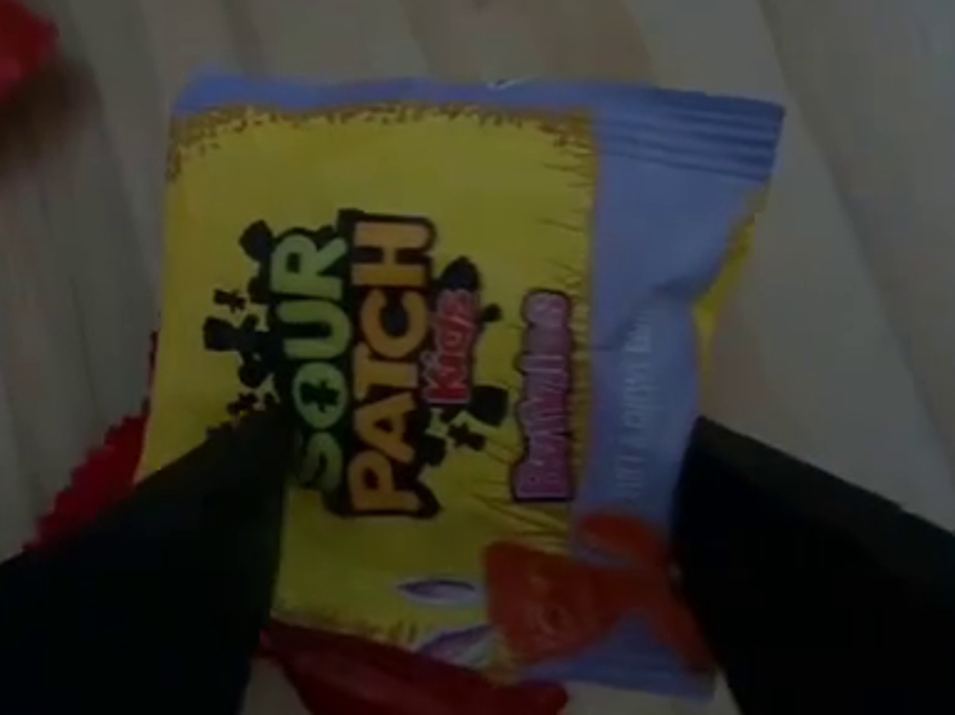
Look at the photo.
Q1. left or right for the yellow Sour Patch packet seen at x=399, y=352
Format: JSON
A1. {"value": "left"}

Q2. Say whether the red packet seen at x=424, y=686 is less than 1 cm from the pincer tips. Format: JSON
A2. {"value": false}

